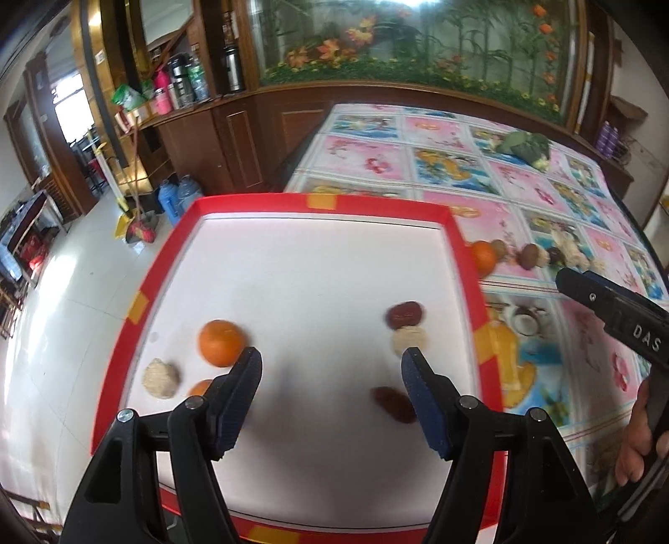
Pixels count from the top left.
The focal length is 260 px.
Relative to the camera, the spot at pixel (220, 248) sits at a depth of 22 cm.
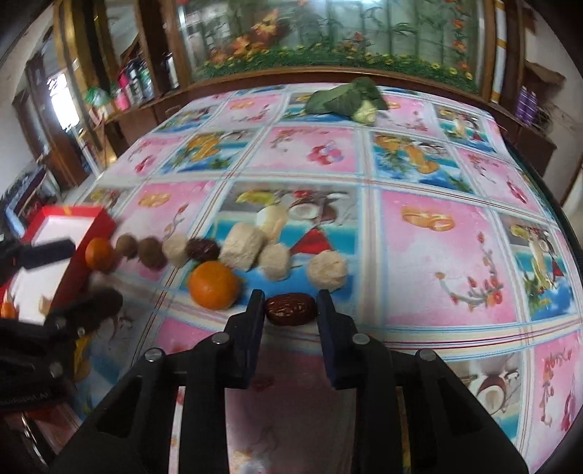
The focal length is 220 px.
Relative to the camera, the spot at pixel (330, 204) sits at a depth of 19 cm.
